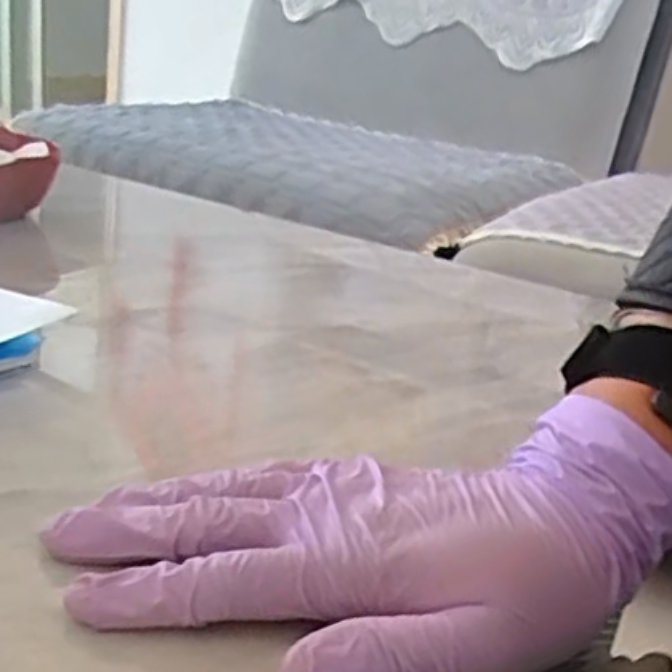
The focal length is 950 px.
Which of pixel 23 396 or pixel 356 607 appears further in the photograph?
pixel 23 396

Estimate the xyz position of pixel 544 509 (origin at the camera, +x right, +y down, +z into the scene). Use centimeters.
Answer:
(6.1, 5.1, 27.9)

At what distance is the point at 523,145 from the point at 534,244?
667mm

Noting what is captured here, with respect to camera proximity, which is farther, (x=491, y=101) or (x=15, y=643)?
(x=491, y=101)

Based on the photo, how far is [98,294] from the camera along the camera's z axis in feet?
1.76

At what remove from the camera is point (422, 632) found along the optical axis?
9.58 inches

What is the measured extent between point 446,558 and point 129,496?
0.350 feet

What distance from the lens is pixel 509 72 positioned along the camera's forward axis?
1730mm

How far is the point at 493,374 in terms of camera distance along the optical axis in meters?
0.50

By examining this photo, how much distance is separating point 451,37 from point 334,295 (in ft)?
4.34

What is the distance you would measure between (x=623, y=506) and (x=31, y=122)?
1.46 meters

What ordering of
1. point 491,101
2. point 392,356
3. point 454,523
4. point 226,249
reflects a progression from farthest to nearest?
point 491,101, point 226,249, point 392,356, point 454,523

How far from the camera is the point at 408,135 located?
71.51 inches

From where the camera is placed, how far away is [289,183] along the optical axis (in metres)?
1.32

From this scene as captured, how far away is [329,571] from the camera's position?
260 mm

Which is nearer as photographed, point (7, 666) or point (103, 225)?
point (7, 666)

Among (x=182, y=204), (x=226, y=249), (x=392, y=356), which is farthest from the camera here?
(x=182, y=204)

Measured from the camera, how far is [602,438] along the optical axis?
287mm

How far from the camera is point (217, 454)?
37.4 cm

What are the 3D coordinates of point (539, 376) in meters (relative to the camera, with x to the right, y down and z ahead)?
(0.106, 0.021, 0.503)

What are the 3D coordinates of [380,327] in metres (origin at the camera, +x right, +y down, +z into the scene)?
(0.025, -0.004, 0.551)

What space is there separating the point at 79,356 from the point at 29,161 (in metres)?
0.24

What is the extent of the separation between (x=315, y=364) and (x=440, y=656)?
0.816 feet
